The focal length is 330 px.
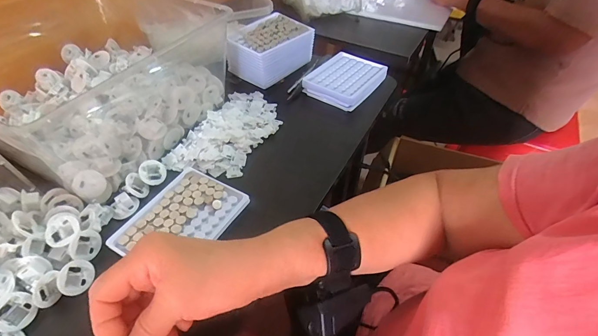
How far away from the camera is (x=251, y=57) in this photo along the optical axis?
541 mm

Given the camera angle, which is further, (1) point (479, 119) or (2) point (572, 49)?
(1) point (479, 119)

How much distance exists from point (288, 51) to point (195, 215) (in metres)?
0.318

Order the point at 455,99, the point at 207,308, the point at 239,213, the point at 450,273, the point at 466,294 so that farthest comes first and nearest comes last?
the point at 455,99 > the point at 239,213 > the point at 450,273 > the point at 466,294 > the point at 207,308

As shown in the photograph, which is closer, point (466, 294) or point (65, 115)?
point (466, 294)

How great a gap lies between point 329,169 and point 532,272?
0.288 meters

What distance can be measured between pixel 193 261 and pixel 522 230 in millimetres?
250

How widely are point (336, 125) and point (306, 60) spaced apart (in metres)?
0.179

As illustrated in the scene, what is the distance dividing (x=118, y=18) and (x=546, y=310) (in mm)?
680

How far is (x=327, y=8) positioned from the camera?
76.2 cm

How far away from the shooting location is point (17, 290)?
0.315m

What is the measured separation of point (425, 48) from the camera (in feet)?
4.921

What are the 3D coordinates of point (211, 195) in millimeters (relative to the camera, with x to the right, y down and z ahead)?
(-104, 33, 395)

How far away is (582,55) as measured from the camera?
2.284 feet

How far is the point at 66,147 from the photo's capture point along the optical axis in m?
0.410

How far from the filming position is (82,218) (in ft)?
1.200

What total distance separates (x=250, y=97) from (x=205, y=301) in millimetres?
394

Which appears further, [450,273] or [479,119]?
[479,119]

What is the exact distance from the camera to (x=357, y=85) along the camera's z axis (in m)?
0.547

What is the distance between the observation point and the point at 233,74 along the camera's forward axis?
605 millimetres

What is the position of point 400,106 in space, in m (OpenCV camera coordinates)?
(0.310, -0.189, 1.009)

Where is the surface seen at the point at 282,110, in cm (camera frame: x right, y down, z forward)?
(-2.7, -9.3, 53.2)

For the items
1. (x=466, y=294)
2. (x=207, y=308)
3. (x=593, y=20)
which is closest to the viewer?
(x=207, y=308)
